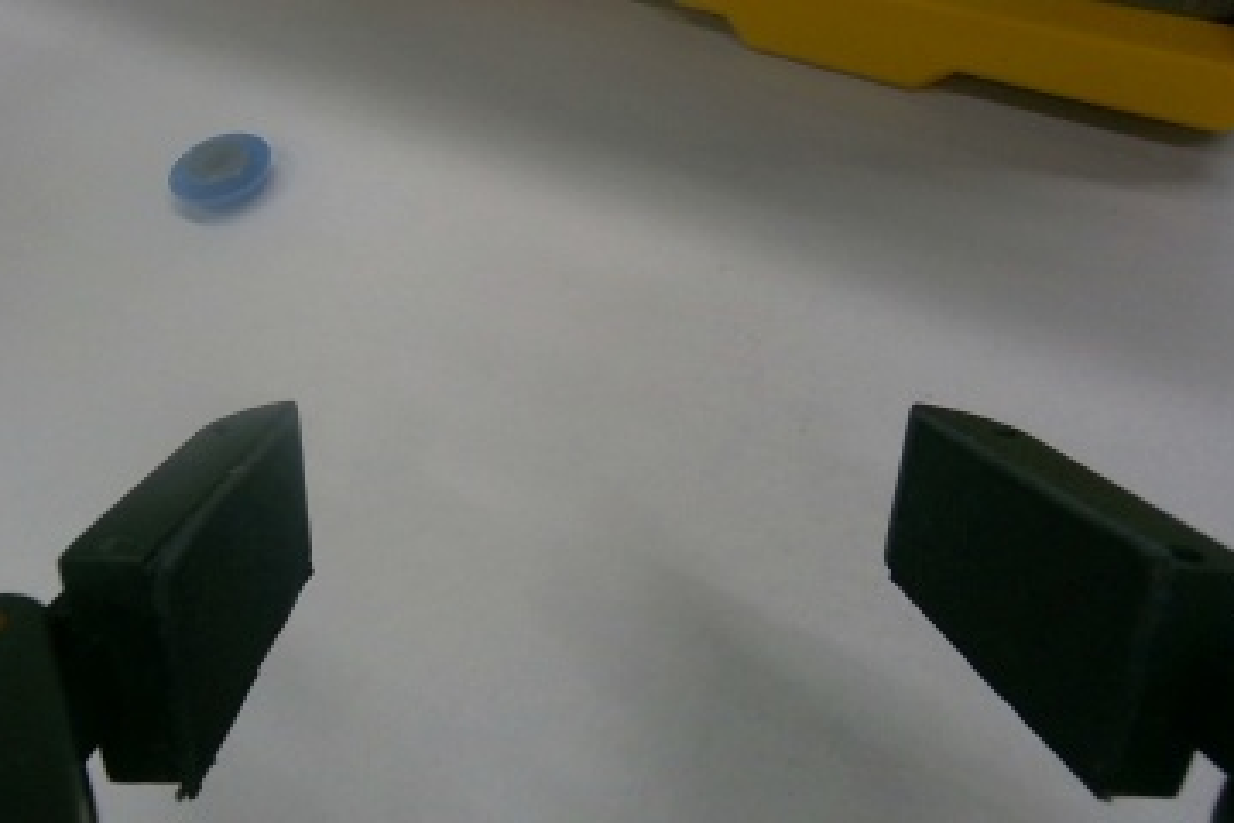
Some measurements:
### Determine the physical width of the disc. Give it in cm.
3.0 cm

